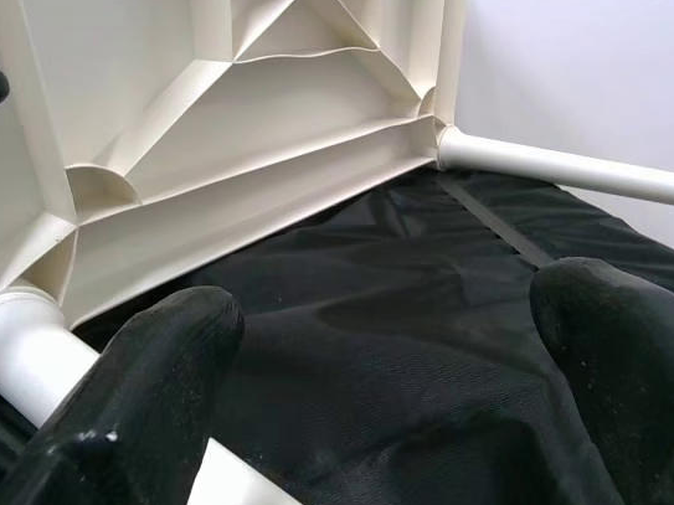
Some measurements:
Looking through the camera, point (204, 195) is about 32.8cm away.
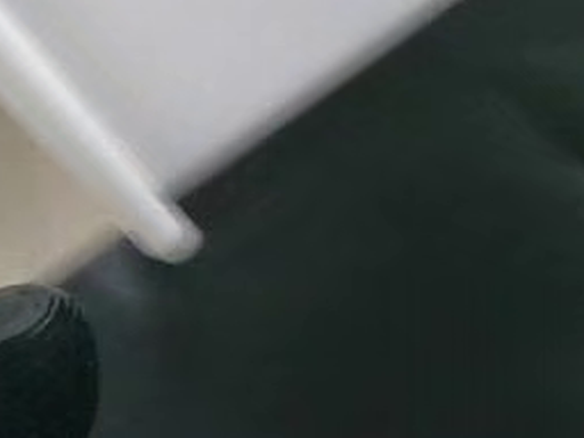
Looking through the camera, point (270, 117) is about 55.3cm away.
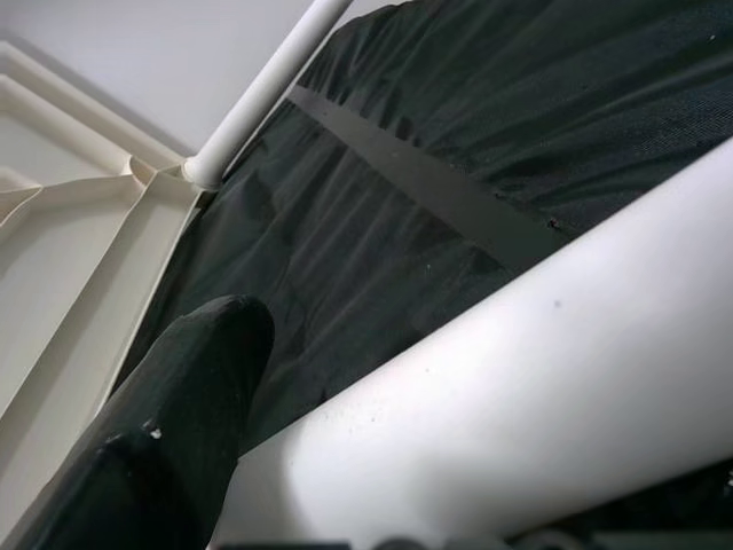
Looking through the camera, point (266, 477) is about 7.3cm away.
